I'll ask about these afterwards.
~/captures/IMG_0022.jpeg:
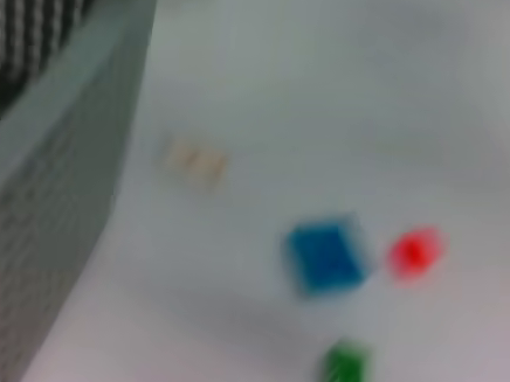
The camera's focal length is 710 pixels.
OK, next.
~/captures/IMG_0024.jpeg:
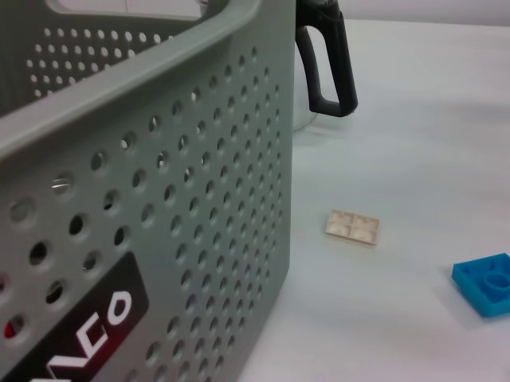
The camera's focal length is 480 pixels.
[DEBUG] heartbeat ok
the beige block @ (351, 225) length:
32 mm
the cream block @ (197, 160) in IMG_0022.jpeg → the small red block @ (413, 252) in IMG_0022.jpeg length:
123 mm
